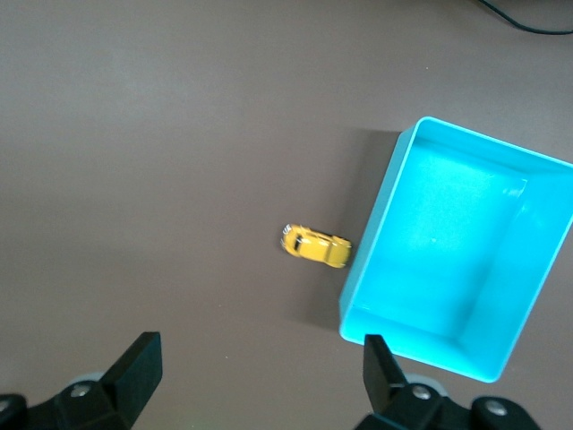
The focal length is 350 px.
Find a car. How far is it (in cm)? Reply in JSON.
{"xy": [315, 245], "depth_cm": 54.1}
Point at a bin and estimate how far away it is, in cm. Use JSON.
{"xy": [447, 242], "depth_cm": 55.8}
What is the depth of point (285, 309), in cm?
58.9
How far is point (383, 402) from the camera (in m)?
0.115
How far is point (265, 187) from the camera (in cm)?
55.5
